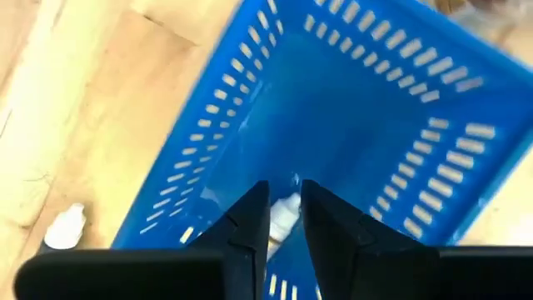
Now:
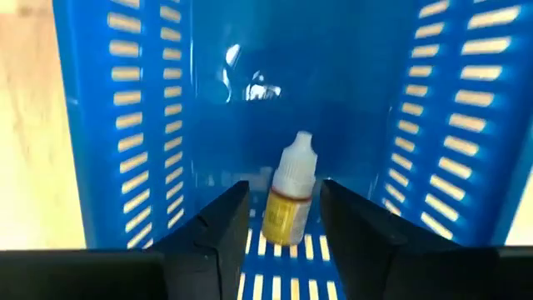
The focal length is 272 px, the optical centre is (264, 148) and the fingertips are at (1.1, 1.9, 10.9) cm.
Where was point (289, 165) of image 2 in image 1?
[279, 214]
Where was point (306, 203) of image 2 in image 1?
[279, 245]
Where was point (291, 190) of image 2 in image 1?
[274, 233]
